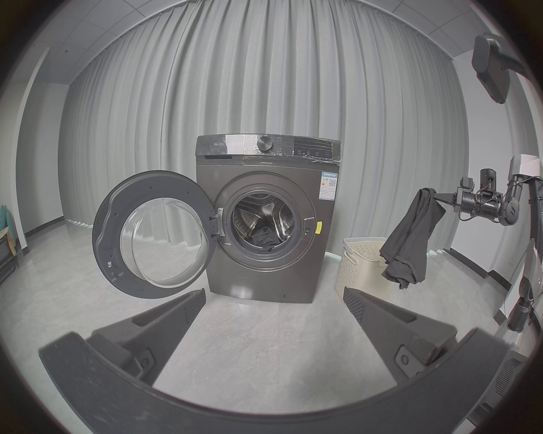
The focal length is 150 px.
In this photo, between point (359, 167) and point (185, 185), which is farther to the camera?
point (359, 167)

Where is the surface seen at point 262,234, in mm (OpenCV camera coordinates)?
(-49, 99, 790)

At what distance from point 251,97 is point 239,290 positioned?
4.215 ft

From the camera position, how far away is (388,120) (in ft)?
2.870

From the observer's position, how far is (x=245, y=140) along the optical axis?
522 millimetres

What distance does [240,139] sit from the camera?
0.522m

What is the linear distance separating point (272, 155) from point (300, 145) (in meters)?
0.111

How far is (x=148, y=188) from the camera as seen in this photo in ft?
1.146

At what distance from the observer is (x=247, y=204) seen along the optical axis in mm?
899

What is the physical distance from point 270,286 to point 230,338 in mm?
316

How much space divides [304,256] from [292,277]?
5.25 inches

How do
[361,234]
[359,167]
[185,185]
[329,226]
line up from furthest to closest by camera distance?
[361,234] > [359,167] > [329,226] > [185,185]

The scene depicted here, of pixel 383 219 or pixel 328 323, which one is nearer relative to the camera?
pixel 328 323

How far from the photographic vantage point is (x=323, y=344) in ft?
1.668

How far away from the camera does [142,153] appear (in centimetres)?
99.5

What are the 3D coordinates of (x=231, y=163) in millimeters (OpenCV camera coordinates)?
(-157, -211, 550)

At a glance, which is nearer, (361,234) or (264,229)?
(264,229)

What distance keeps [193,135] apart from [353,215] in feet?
4.757

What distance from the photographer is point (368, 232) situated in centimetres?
116.5

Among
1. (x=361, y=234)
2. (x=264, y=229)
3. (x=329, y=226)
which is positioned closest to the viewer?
(x=329, y=226)

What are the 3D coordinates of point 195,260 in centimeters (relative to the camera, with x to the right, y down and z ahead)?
(-29.0, 17.1, 51.3)

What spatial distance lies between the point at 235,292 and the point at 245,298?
0.234ft

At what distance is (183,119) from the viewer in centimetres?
93.2
